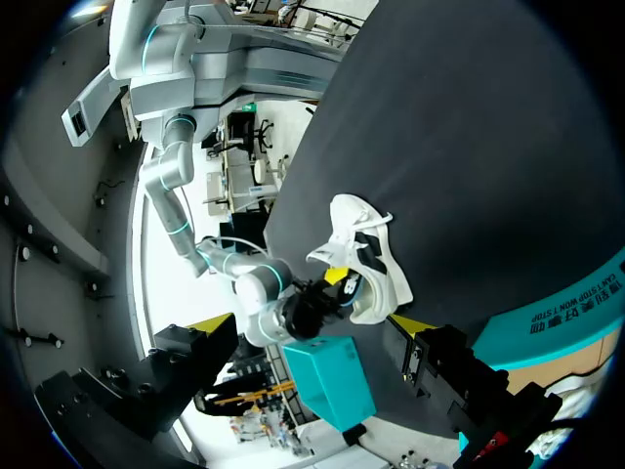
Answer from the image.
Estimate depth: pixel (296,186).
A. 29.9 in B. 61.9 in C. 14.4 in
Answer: A.
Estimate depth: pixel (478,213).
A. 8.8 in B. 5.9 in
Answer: A.
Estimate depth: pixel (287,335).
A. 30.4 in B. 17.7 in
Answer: B.
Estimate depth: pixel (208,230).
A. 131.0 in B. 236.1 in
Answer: A.
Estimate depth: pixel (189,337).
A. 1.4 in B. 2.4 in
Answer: B.
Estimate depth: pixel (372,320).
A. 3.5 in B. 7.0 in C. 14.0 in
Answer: C.
